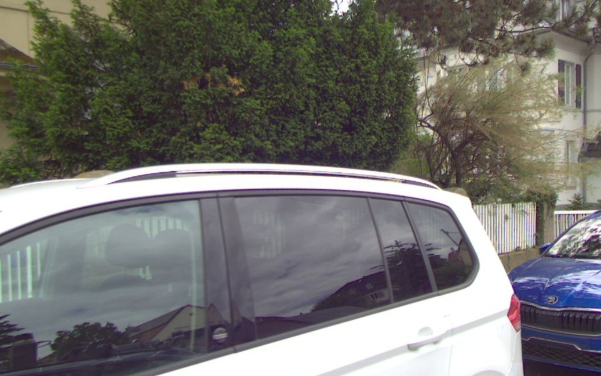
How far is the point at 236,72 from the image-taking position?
583cm

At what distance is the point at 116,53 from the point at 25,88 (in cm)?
112

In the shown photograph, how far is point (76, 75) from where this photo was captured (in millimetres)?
6051

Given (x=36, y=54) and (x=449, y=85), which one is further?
(x=449, y=85)

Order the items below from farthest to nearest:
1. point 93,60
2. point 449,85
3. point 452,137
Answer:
1. point 452,137
2. point 449,85
3. point 93,60

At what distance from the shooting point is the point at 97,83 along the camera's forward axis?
6224mm

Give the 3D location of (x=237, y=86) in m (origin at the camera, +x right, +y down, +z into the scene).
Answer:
(-0.63, -0.97, 5.79)

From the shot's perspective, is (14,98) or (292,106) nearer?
(292,106)

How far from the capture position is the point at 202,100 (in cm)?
571

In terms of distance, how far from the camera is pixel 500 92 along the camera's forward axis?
9.40 metres

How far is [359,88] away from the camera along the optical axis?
6.76 meters

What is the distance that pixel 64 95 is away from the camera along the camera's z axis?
5969 mm

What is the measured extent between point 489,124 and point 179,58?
562 cm

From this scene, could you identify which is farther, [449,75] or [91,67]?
[449,75]

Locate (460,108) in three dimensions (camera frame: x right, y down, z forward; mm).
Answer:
(2917, -1385, 10470)

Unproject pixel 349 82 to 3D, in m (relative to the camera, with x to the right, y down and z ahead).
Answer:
(0.57, -1.17, 6.67)

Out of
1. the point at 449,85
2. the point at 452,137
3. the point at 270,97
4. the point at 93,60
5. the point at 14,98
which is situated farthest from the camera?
the point at 452,137

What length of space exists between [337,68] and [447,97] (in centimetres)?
447

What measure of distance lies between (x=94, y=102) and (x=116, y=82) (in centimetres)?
33

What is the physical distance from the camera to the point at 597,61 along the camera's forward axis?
24645 millimetres

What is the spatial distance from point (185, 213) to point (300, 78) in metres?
4.67

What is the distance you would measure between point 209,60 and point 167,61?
41 centimetres

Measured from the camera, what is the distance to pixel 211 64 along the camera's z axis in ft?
19.3
